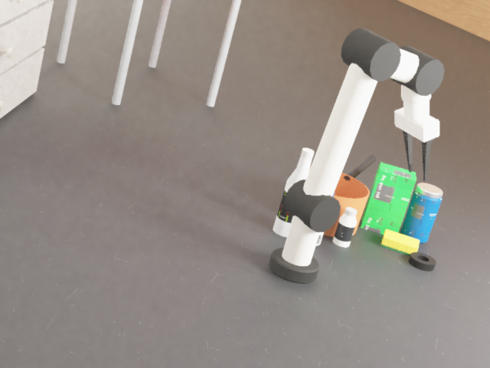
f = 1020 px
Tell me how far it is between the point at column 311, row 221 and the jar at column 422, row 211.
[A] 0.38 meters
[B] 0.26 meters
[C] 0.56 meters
C
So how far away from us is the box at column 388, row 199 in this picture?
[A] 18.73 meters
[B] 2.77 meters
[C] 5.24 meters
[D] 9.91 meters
B
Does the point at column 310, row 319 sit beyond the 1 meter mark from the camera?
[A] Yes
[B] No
A
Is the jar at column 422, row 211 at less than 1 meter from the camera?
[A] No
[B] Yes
A
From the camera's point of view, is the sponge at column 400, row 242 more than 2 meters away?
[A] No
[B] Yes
B
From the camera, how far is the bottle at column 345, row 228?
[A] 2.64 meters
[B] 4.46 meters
A
